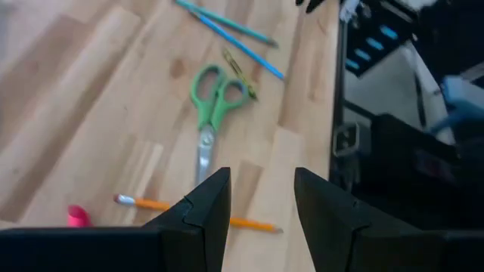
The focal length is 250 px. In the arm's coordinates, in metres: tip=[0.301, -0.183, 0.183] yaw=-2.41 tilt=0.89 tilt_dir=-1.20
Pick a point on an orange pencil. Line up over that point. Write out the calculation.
Orange pencil: at (123, 199)
Going straight down, the gripper lands at: (184, 226)
Error right in the picture: about -0.064 m
Error up in the picture: about 0.022 m
Picture right, in the arm's axes = (cos(yaw), sin(yaw)) = (cos(-2.41), sin(-2.41)) = (-0.744, -0.668)
Picture up, in the arm's axes = (-sin(yaw), cos(yaw)) = (0.668, -0.744)
Move = error right * picture right + error up * picture up = -0.064 * (-0.744, -0.668) + 0.022 * (0.668, -0.744) = (0.062, 0.026) m
Target = tip + move = (0.301, -0.183) + (0.062, 0.026) = (0.363, -0.157) m
Length of the move = sqrt(0.062^2 + 0.026^2) = 0.067 m
Already lined up (within 0.02 m)? 0.067 >= 0.02, so no
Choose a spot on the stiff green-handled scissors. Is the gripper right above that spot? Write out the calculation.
Stiff green-handled scissors: at (212, 106)
Going straight down, the gripper lands at: (184, 226)
Error right in the picture: about 0.018 m
Error up in the picture: about 0.149 m
Picture right, in the arm's axes = (cos(yaw), sin(yaw)) = (cos(-2.41), sin(-2.41)) = (-0.744, -0.668)
Picture up, in the arm's axes = (-sin(yaw), cos(yaw)) = (0.668, -0.744)
Move = error right * picture right + error up * picture up = 0.018 * (-0.744, -0.668) + 0.149 * (0.668, -0.744) = (0.086, -0.123) m
Target = tip + move = (0.301, -0.183) + (0.086, -0.123) = (0.387, -0.306) m
Length of the move = sqrt(0.086^2 + (-0.123)^2) = 0.150 m
Lined up (within 0.02 m)? 0.150 >= 0.02, so no
